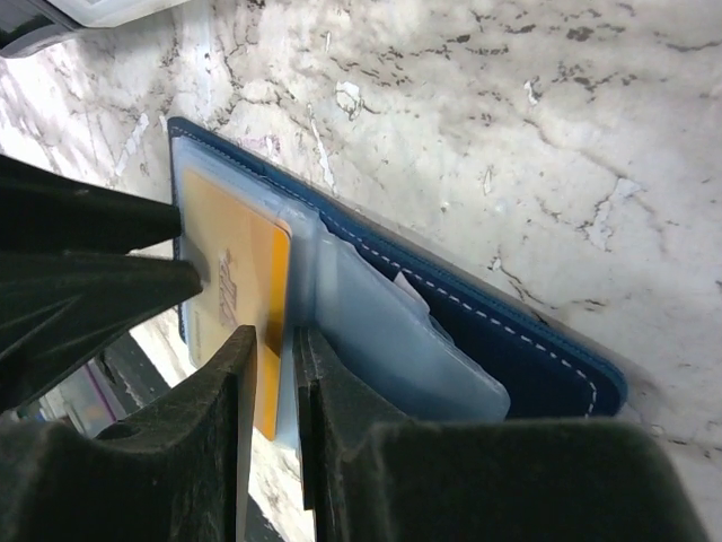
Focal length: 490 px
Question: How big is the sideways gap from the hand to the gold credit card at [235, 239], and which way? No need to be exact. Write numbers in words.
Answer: Left thirteen millimetres.

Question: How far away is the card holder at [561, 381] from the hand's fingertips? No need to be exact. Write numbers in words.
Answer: Eighty-two millimetres.

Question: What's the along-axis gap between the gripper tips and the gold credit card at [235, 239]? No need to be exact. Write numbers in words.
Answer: Twenty-three millimetres.

